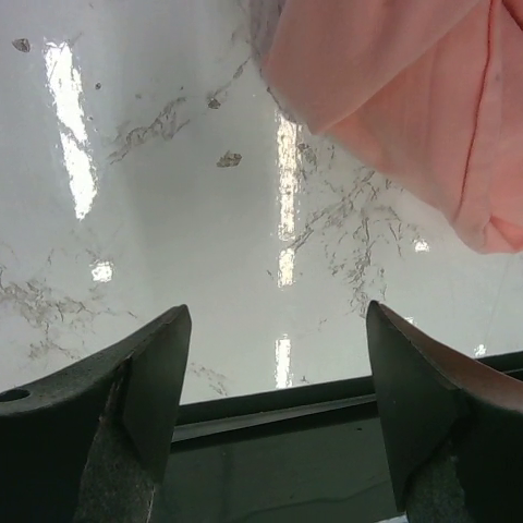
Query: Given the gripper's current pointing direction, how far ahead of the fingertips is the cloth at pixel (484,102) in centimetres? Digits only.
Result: 6.5
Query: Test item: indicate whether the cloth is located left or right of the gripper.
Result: right
